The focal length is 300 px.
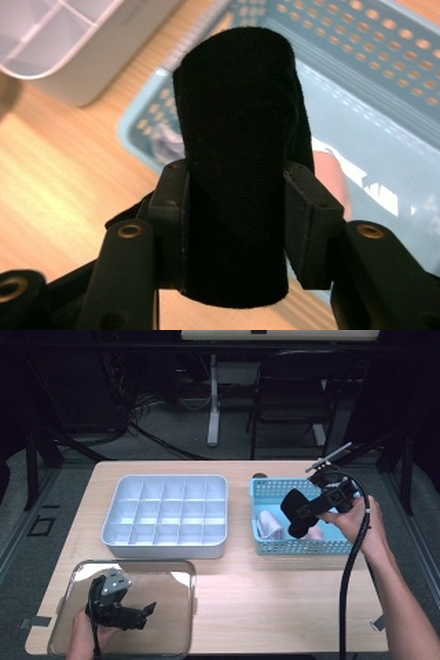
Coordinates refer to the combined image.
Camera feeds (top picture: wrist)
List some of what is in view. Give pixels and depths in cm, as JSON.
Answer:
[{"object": "black fabric roll", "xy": [240, 157], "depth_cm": 8.8}]

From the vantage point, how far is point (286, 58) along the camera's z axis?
0.094 meters

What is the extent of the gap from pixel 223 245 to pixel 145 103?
158 mm

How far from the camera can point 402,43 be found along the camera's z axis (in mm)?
248

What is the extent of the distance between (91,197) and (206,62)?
0.243 m

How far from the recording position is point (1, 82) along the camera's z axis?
313mm

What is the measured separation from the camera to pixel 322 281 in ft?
0.255

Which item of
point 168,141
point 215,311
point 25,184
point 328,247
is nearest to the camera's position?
point 328,247

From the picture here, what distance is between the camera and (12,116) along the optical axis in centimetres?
30.7

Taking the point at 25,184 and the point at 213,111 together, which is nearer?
the point at 213,111

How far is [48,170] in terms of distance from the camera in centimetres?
29.7

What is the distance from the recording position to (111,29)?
25.0 cm

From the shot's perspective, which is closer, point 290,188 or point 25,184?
point 290,188

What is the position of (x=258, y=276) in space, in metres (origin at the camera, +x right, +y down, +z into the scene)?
(0.011, 0.033, 0.087)

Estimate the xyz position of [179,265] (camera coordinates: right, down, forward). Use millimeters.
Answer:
(-10, 25, 75)

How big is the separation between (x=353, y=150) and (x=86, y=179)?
0.266 meters

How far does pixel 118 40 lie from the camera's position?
26.8cm

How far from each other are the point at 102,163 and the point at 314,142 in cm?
21.2
